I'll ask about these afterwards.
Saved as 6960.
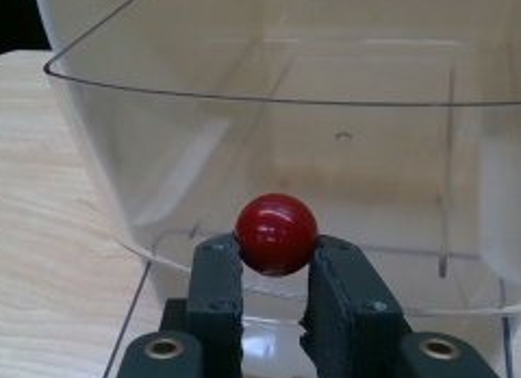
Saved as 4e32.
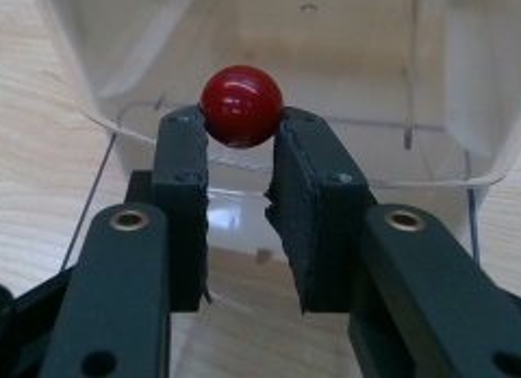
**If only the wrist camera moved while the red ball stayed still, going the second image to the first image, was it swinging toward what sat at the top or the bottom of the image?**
the top

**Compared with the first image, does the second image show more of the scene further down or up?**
down

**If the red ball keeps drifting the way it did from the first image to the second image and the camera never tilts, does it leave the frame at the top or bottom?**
top

